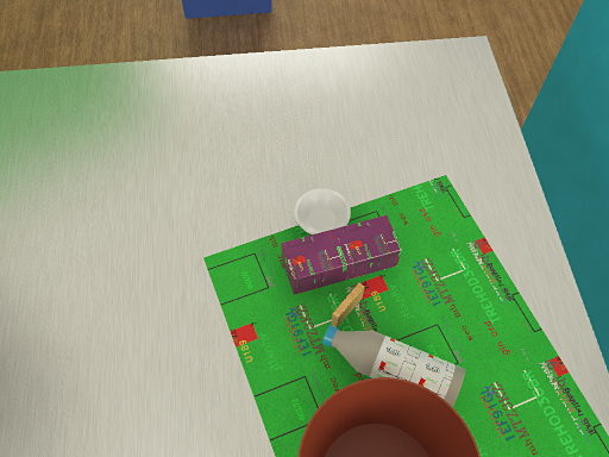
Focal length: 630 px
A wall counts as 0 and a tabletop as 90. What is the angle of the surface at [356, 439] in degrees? 90
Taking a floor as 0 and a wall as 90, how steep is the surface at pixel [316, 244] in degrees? 0
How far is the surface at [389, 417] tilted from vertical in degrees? 16
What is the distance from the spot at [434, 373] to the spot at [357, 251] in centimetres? 21.5
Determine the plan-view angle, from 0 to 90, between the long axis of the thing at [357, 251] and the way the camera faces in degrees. 71
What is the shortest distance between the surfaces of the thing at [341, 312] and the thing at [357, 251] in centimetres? 2.8
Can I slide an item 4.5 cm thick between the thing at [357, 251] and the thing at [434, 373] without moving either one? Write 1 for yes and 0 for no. 1
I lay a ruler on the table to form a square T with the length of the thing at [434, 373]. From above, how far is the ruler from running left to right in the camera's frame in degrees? 67
